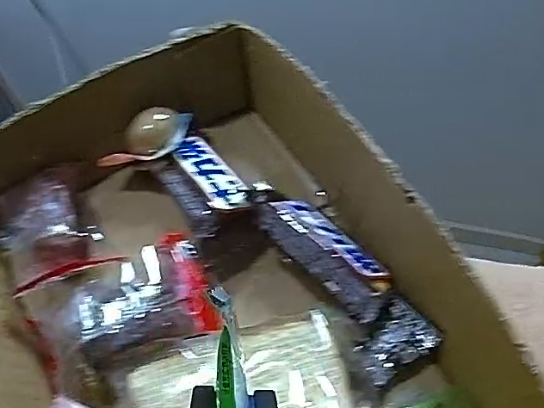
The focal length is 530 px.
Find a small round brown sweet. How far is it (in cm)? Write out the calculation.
Location: (152, 128)
Opposite edges: (139, 154), (163, 106)
Size in the image = sqrt((163 - 139)**2 + (154 - 106)**2) = 54 px
Physical size ~ 2.6 cm
Depth = focal length * physical size / size in the image = 530 * 2.6 / 54 = 25.5 cm
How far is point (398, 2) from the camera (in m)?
0.514
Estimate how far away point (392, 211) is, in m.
0.197
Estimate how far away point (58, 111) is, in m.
0.227
